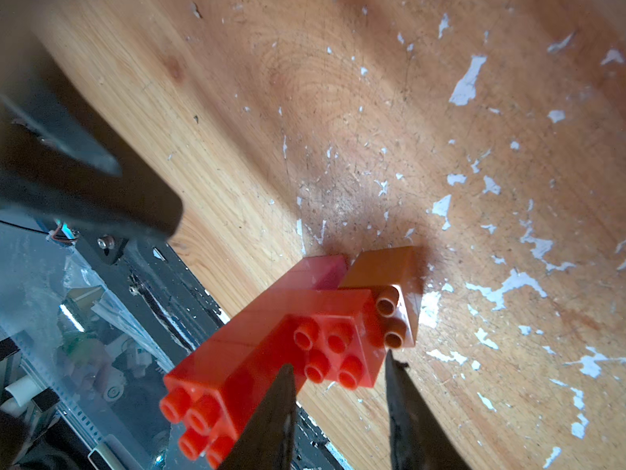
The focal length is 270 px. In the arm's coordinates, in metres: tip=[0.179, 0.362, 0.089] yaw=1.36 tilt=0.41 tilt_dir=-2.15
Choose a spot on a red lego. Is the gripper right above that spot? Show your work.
Red lego: at (315, 326)
Where the gripper would land: (354, 356)
Offset right in the image ≈ -0.018 m
Offset up in the image ≈ 0.007 m
Image right, in the arm's axes = (cos(yaw), sin(yaw)) = (cos(1.36), sin(1.36)) = (0.209, 0.978)
Image up, in the arm's axes = (-sin(yaw), cos(yaw)) = (-0.978, 0.209)
Move = offset right · image right + offset up · image up = -0.018 · (0.209, 0.978) + 0.007 · (-0.978, 0.209) = (-0.011, -0.016) m
Goal = tip + move = (0.179, 0.362) + (-0.011, -0.016) = (0.168, 0.346) m
Length of the move = √((-0.011)² + (-0.016)²) = 0.019 m
Lined up (within 0.02 m)? 0.019 < 0.02, so yes
